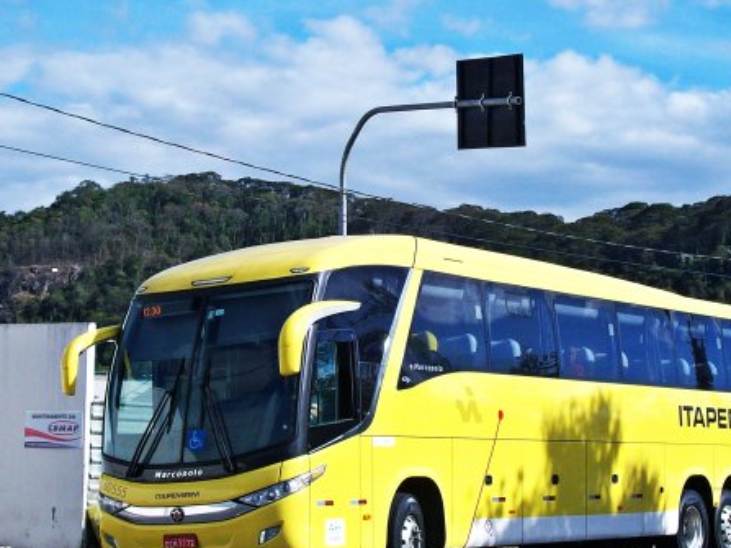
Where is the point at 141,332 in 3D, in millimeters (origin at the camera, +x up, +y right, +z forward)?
(-629, -2390, 17440)

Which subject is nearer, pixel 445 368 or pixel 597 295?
pixel 445 368

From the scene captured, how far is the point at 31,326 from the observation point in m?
26.9

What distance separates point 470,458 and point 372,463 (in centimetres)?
215

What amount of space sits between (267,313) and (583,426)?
6.12 meters

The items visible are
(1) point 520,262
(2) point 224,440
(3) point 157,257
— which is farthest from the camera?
(3) point 157,257

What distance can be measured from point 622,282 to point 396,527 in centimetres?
733

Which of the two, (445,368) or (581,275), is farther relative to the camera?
(581,275)

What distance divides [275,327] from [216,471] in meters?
1.56

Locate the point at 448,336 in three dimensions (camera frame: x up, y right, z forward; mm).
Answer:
(-706, 947, 18464)

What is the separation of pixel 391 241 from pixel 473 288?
5.67 feet

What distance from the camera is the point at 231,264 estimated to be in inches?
687

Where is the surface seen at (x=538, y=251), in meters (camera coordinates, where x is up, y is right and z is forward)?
(1.07, 8.07, 75.63)

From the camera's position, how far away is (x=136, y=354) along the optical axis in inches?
684

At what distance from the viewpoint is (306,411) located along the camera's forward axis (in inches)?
635

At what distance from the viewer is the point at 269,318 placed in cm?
1662

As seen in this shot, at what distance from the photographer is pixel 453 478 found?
18317 mm

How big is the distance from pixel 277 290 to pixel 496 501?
167 inches

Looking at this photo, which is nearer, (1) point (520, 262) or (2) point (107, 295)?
(1) point (520, 262)

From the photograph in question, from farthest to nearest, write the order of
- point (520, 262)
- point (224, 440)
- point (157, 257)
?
point (157, 257), point (520, 262), point (224, 440)

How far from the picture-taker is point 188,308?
56.1ft

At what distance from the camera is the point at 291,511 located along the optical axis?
1584 centimetres

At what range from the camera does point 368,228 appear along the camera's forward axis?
73.4 m
